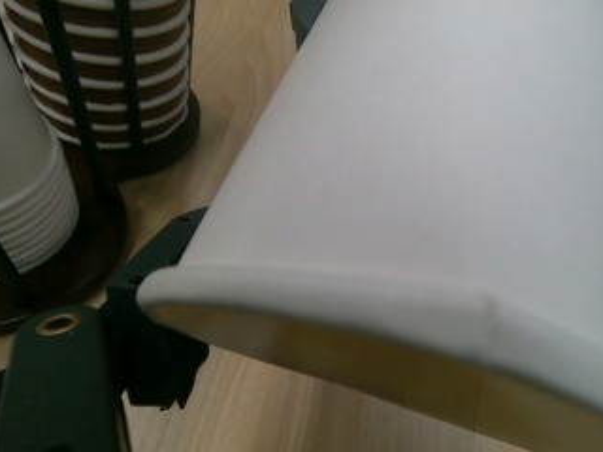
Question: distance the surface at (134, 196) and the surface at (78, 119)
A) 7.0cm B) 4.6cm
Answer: A)

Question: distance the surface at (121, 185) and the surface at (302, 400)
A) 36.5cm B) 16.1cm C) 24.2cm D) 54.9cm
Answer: B)

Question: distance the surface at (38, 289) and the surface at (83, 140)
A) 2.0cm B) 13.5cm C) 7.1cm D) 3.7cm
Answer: C)

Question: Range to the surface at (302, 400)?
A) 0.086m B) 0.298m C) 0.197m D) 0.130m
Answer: C)

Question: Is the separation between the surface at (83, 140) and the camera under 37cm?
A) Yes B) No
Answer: A)

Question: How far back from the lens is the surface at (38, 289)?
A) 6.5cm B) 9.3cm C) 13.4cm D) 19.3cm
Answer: D)

